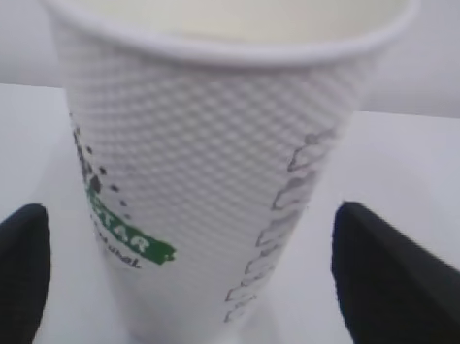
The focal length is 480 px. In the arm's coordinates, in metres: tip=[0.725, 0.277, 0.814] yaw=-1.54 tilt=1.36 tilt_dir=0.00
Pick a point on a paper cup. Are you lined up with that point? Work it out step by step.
Paper cup: at (212, 140)
Spot straight below the gripper: (178, 309)
Offset right in the image ≈ -0.001 m
Offset up in the image ≈ -0.016 m (measured in the arm's xy plane; from this camera angle, the point appears above the landing spot)
Image right, in the arm's axes = (cos(yaw), sin(yaw)) = (cos(-1.54), sin(-1.54)) = (0.031, -1.000)
Image up, in the arm's axes = (-sin(yaw), cos(yaw)) = (1.000, 0.031)
Move = offset right × image right + offset up × image up = -0.001 × (0.031, -1.000) + (-0.016) × (1.000, 0.031) = (-0.016, 0.001) m
Goal = tip + move = (0.725, 0.277) + (-0.016, 0.001) = (0.709, 0.278) m
Length of the move = √((-0.016)² + 0.001²) = 0.016 m
Lined up (within 0.02 m)? 0.016 < 0.02, so yes
